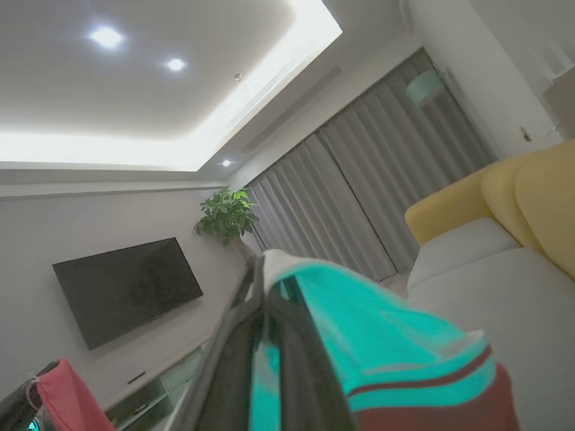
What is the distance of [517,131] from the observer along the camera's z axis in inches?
79.38

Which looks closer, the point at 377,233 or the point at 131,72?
the point at 131,72

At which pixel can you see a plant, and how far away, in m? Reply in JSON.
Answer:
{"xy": [225, 216], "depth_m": 3.737}

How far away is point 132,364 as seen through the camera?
2.199 meters

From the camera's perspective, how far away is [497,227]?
193.0 cm

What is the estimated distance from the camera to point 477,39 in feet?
5.775

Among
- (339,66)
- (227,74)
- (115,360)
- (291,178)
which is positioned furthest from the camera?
(291,178)

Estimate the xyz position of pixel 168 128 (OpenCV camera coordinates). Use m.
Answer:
(-1.329, -0.972, 3.280)

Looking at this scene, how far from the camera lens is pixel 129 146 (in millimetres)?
3149

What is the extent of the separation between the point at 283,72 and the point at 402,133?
1.511m

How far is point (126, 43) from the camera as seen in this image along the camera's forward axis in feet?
7.237

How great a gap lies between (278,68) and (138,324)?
2.871 metres

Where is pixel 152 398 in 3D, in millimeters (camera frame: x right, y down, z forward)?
(-986, 1344, 1975)

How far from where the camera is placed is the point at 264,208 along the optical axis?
174.39 inches

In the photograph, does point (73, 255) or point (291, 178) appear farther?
point (291, 178)

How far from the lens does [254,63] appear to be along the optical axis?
10.258ft

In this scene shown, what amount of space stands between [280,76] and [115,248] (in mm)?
2435

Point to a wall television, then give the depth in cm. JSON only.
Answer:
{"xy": [129, 288], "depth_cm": 250.3}

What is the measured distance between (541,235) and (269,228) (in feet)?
11.426
